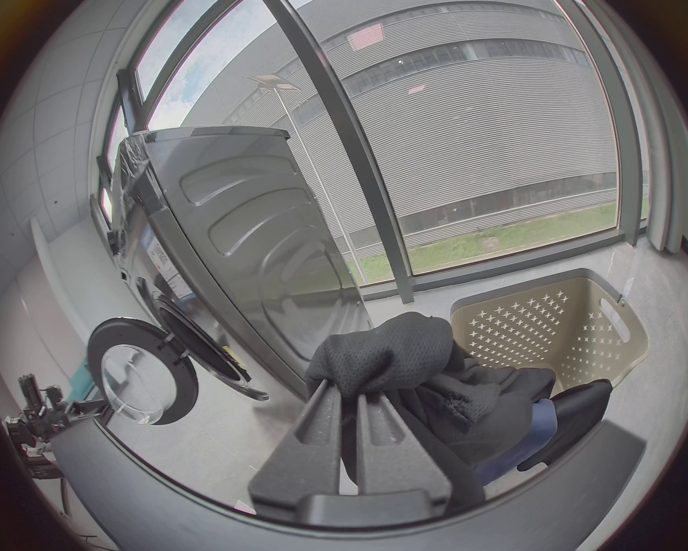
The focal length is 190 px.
how about the spot at x=416, y=163, is it farther than 50 inches from the camera
Return a boolean.
=> false
How far back from the lens is the spot at x=268, y=290 in inches? Number only.
=> 11.6
What distance is there between the spot at x=453, y=170 and the spot at x=268, y=290 in inches? Number only.
=> 33.7
Which object, the spot at x=479, y=273 or the spot at x=453, y=170, has more distance to the camera?
=> spot at x=479, y=273
How far off is the spot at x=440, y=272 from whoever took this picture in inches? Number only.
=> 35.9
Say the depth of the spot at x=434, y=131. I need it in inches. Number only.
=> 23.8
Give me the range from the camera to the spot at x=247, y=401. I need it in inches. Number only.
=> 29.2
